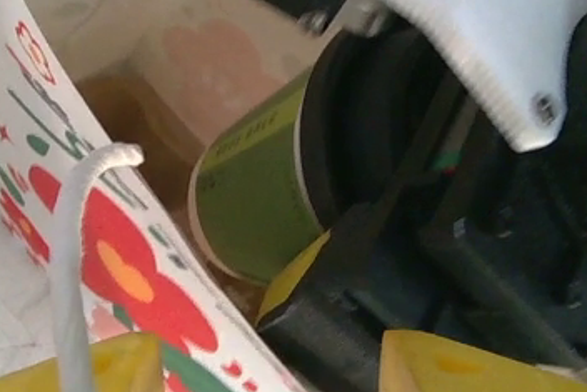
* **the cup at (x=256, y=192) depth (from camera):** 19.1 centimetres.
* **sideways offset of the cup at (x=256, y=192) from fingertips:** Left by 0.3 centimetres.
